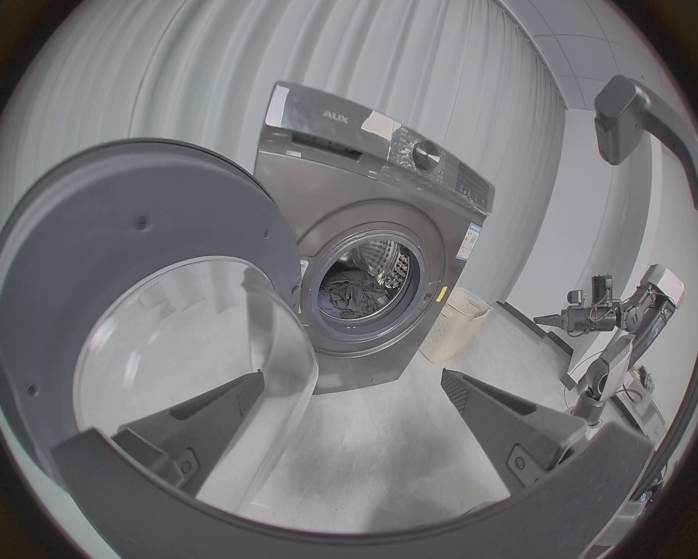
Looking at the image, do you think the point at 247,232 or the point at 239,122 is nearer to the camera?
the point at 247,232

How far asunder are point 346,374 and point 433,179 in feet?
2.077

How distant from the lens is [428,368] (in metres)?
0.901

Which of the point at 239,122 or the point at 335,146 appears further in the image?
the point at 239,122

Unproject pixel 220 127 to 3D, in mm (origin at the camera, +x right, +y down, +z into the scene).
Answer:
(-475, -566, 500)

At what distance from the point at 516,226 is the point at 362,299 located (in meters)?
1.785

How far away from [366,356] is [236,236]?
1.812 ft

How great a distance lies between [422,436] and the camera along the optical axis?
56.0cm

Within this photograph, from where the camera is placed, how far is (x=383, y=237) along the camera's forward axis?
395mm

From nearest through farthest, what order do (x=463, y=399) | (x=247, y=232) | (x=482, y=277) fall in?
(x=463, y=399), (x=247, y=232), (x=482, y=277)

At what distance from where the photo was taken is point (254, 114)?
1.792ft

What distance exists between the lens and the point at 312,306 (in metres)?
0.438

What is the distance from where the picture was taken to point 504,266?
1.632 meters

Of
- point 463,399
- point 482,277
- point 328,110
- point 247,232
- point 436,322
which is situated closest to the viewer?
point 463,399

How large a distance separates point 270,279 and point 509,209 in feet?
6.177

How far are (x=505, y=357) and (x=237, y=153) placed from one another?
205.0 cm

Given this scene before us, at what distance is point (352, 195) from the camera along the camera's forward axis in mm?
330

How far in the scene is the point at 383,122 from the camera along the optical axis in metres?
0.276

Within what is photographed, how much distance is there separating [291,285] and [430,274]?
390 mm

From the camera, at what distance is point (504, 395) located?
2.06 inches

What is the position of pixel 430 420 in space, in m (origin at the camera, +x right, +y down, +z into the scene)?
(0.342, 0.585, 0.631)

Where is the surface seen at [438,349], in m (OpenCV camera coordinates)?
(0.478, 0.373, 0.901)
